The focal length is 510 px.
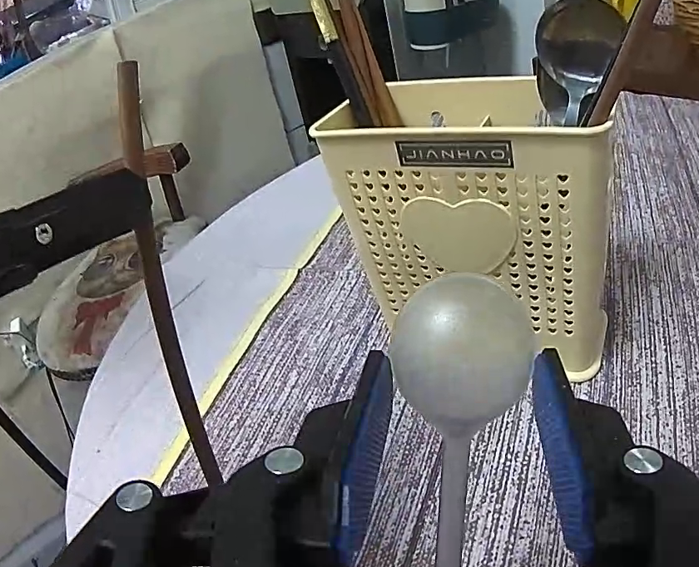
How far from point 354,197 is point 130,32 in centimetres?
85.2

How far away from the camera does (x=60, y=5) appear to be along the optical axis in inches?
33.59

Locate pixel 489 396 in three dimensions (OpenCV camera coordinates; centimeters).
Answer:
(3.3, 2.8, 12.0)

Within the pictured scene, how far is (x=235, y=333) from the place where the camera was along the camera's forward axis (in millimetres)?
386

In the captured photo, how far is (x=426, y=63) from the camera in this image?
2.732ft

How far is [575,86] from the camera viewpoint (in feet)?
0.67

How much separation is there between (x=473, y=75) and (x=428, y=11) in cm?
22.0

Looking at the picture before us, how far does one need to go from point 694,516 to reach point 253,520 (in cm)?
6.8

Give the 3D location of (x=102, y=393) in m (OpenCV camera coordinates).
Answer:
(-0.201, 0.089, 0.371)

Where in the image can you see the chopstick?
(149,231)

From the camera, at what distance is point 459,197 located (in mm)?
222

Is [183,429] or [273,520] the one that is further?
[183,429]

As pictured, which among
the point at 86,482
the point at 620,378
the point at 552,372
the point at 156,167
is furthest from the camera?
the point at 156,167

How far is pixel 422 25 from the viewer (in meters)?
0.76

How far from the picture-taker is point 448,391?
120 mm

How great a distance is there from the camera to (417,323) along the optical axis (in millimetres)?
124

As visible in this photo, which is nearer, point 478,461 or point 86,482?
point 478,461

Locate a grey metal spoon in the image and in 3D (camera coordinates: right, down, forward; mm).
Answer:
[461, 356], at (26, 17, 119)

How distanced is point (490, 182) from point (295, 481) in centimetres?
16.2
